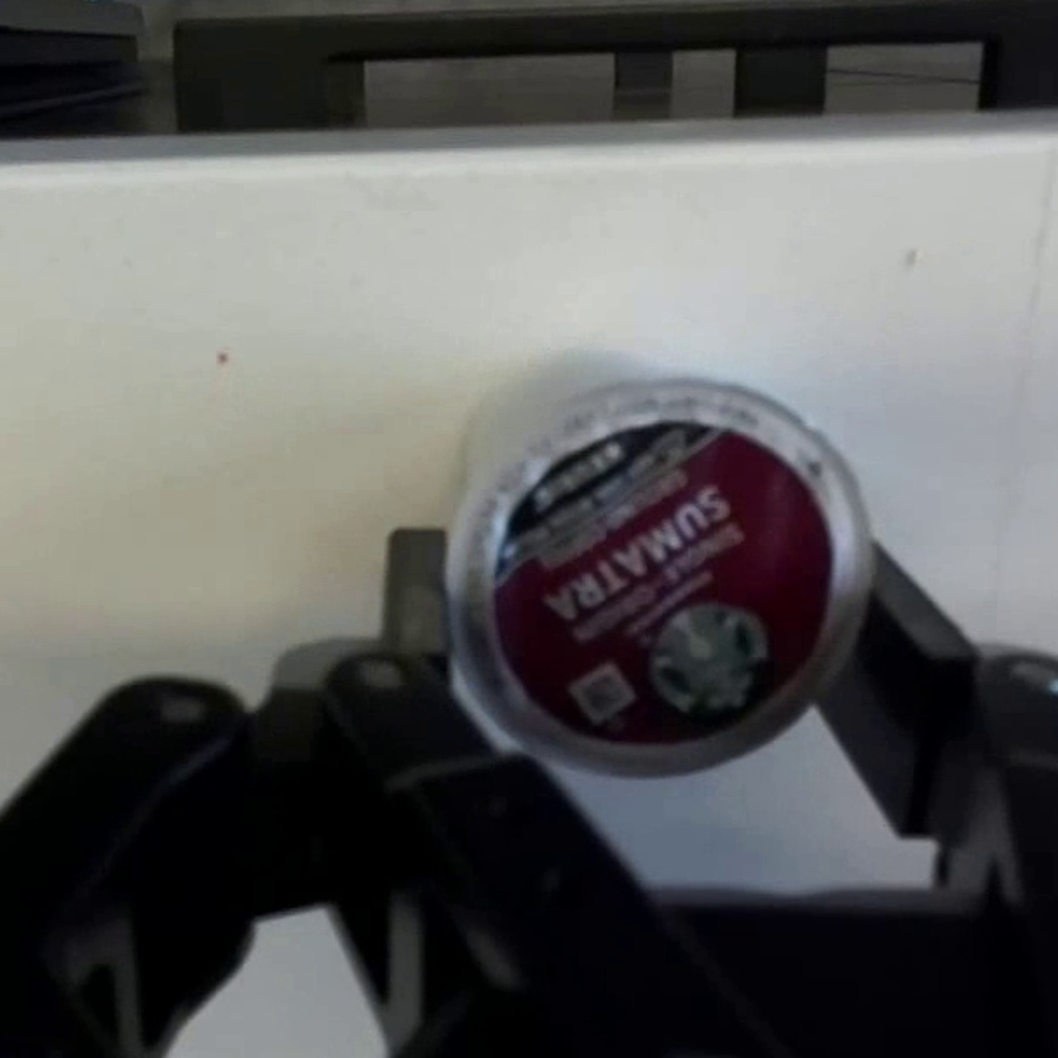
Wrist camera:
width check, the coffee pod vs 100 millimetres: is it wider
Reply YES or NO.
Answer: NO
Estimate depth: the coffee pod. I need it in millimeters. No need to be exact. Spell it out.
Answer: one hundred fifty-one millimetres
